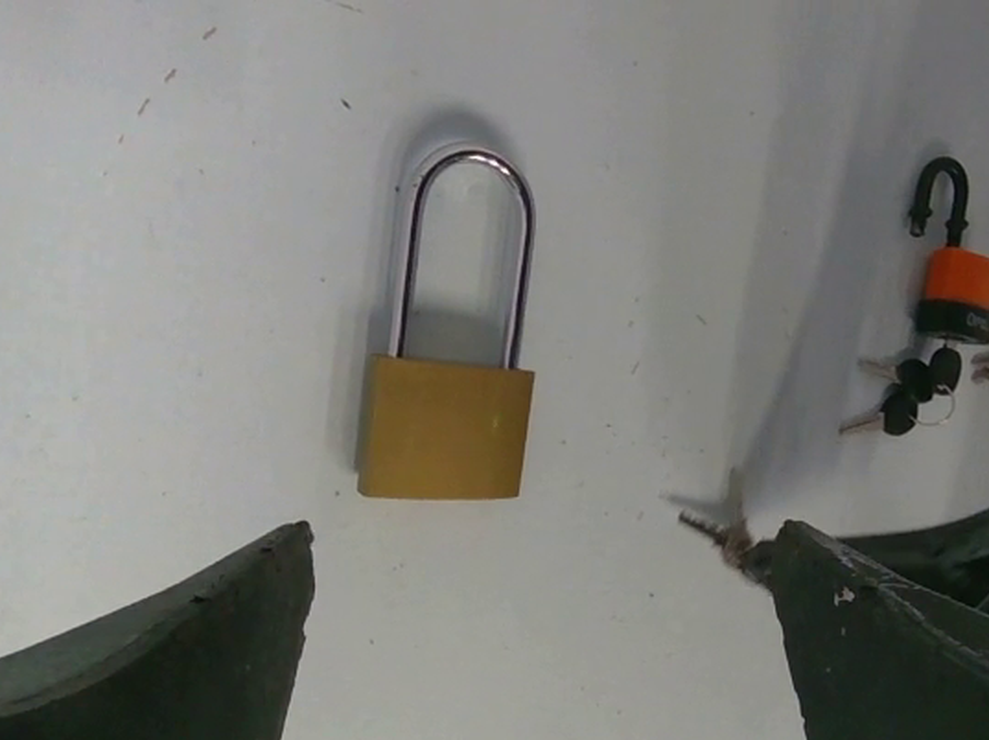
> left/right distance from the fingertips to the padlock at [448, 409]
left 31 mm
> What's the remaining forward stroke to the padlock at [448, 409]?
91 mm
